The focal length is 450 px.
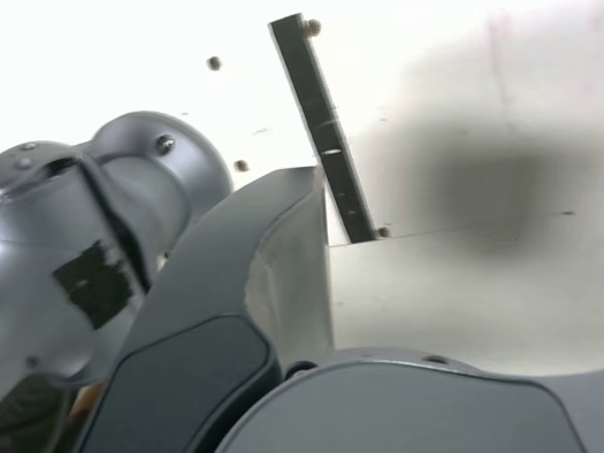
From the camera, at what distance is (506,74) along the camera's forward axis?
0.227 meters

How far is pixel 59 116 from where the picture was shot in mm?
313

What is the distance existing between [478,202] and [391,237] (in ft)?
0.196

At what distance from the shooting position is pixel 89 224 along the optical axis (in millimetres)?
219

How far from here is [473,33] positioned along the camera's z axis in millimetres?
221

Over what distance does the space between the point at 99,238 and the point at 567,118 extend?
249 millimetres

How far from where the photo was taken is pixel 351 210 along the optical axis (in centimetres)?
29.5

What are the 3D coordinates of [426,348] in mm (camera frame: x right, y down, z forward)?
(96, 94, 346)

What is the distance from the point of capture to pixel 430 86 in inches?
9.46

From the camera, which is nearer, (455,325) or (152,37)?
(152,37)

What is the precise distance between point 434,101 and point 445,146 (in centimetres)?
2.8

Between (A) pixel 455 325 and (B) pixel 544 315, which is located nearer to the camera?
(B) pixel 544 315

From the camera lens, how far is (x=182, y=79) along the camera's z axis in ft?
0.901

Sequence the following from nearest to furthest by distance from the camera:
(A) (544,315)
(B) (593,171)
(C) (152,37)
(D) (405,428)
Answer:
(D) (405,428)
(B) (593,171)
(C) (152,37)
(A) (544,315)

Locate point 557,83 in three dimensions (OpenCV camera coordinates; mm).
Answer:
(132, -74, 223)

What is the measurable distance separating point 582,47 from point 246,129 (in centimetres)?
18.8

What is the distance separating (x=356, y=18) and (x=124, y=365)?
21.5cm

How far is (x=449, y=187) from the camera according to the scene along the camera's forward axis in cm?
27.0

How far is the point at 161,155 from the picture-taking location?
285mm

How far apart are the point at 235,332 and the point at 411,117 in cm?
21.0

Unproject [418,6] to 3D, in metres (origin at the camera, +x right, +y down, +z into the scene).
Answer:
(0.059, -0.111, 0.221)

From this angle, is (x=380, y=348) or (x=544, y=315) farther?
(x=380, y=348)

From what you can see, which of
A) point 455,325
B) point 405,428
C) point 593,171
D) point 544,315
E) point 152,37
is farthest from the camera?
point 455,325
